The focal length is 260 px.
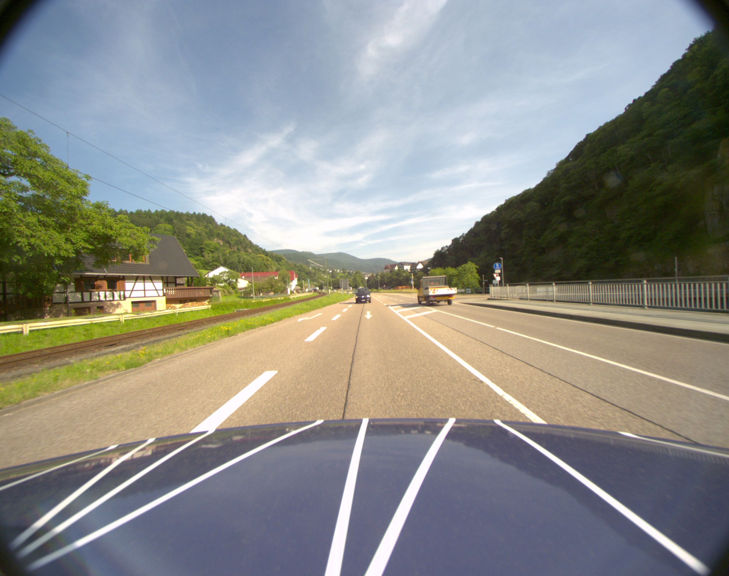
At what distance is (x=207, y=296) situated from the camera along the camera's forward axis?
32577 millimetres

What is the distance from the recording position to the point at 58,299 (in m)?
21.8

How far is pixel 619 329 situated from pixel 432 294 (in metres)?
10.7

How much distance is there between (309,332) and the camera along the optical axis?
10579mm

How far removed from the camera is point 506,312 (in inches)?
560

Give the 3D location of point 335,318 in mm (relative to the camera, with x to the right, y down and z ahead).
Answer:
(-1841, 1671, 15735)

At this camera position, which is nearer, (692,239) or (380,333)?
(380,333)

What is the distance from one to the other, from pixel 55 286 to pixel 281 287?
5407 centimetres

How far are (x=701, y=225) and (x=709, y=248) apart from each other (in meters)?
9.03

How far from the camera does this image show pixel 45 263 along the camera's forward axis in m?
16.8

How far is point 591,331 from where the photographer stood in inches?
329

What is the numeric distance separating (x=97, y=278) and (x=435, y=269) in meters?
67.2

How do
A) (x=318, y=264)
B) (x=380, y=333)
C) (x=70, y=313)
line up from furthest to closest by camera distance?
1. (x=318, y=264)
2. (x=70, y=313)
3. (x=380, y=333)

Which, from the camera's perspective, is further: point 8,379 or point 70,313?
point 70,313

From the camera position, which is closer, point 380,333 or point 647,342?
point 647,342

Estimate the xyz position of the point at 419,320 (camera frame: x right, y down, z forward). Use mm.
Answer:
(2657, 1474, 12726)

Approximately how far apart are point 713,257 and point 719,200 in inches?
536

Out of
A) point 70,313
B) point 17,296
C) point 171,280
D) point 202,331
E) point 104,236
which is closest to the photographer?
point 202,331

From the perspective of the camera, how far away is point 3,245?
47.0ft

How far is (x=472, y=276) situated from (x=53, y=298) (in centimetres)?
5897

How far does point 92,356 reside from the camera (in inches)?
292

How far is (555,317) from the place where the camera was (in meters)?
10.8

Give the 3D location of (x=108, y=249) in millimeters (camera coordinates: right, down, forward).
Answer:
(-19439, -3154, 19344)
